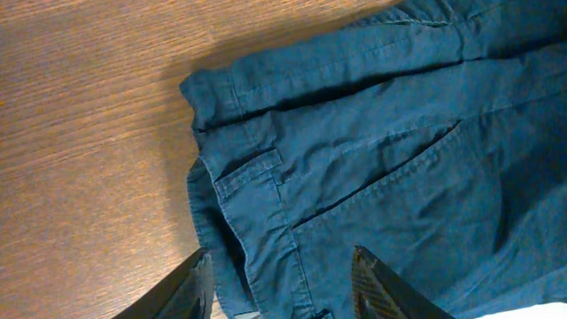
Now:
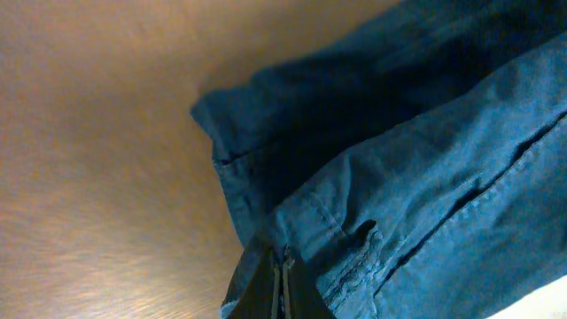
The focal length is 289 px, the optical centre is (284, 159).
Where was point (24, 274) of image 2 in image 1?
[91, 231]
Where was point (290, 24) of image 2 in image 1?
[293, 25]
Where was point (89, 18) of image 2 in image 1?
[132, 35]
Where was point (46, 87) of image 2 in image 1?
[104, 90]
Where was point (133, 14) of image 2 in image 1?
[164, 29]
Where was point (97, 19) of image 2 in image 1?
[138, 36]
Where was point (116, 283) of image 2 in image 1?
[155, 244]
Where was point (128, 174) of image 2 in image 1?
[162, 156]
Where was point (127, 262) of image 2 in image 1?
[162, 227]
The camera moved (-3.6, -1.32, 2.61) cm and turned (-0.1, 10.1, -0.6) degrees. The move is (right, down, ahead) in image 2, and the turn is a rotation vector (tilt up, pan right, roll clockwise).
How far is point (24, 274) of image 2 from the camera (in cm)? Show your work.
In image 1: (91, 231)
Lens distortion: small
Without the rotation = (91, 231) rotated by (0.1, -10.1, 0.6) degrees = (6, 239)
Parallax in y = 239 − 274 = -35 px
Pixels from centre = 239 − 159 = 80 px
Depth = (focal length × move down − pixels from centre × move ahead) / parallax = (289 × (-1.32) − 80 × 2.61) / (-35) = (-381.48 − 208.8) / (-35) = -590.28 / (-35) = 16.9 cm
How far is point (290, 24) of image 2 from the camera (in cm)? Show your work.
In image 1: (293, 25)
Lens distortion: small
Without the rotation = (293, 25) rotated by (0.1, -10.1, 0.6) degrees = (243, 23)
Parallax in x = 243 − 290 = -47 px
Pixels from centre = 243 − 284 = -41 px
Depth = (focal length × move right − pixels from centre × move ahead) / parallax = (289 × (-3.6) − (-41) × 2.61) / (-47) = (-1040.4 − (-107.01)) / (-47) = -933.39 / (-47) = 19.9 cm
